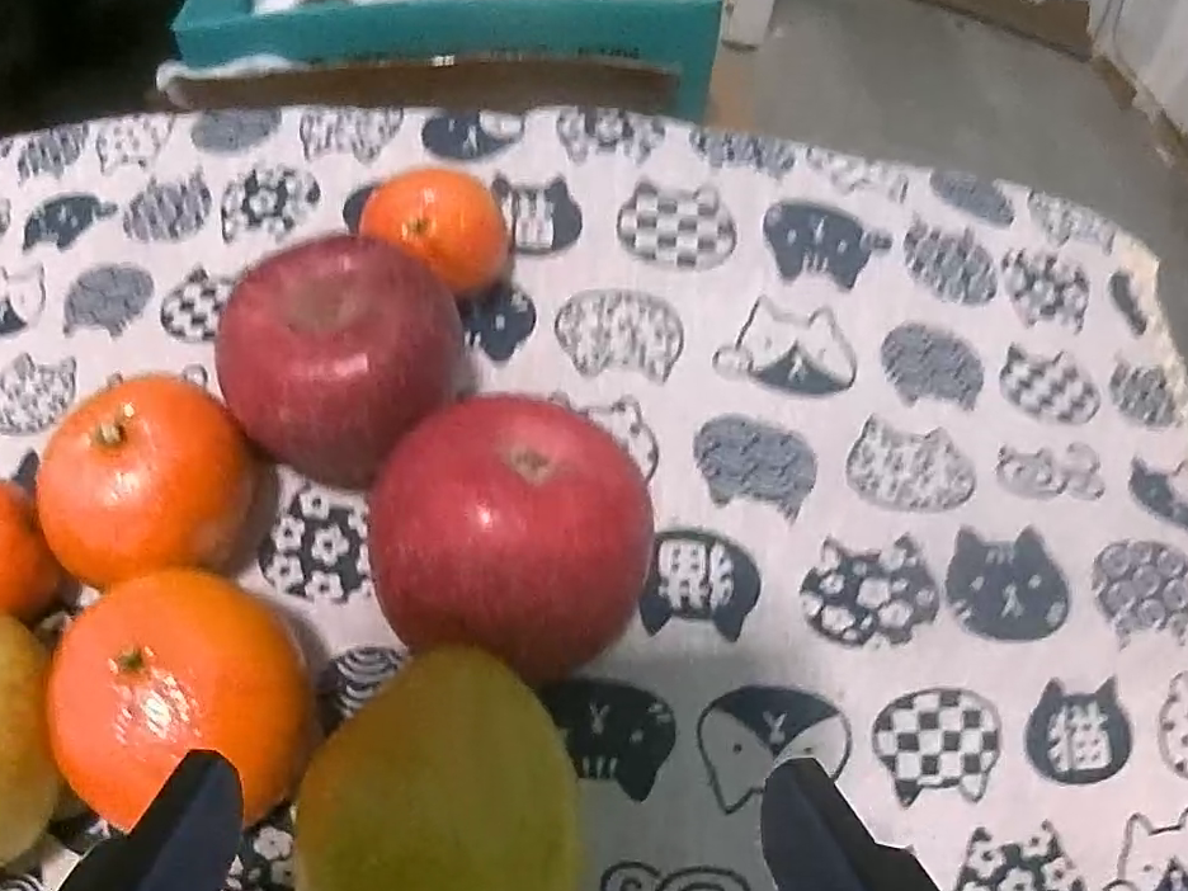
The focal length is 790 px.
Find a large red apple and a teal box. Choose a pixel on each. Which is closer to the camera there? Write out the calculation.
Large red apple: at (512, 524), depth ≈ 16.4 cm
Teal box: at (666, 26), depth ≈ 38.4 cm
Comparison: 16.4 < 38.4
Closer to the camera: large red apple
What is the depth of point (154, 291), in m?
0.265
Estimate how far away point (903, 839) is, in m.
0.179
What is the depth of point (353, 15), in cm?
38.1
